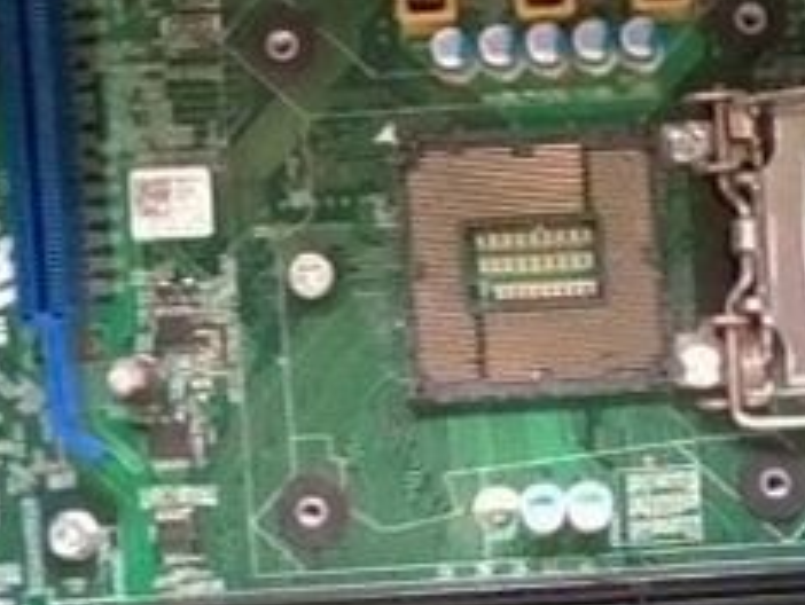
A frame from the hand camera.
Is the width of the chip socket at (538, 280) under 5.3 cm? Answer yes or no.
Yes

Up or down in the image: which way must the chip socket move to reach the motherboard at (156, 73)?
Up

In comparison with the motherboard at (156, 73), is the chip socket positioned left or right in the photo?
Right

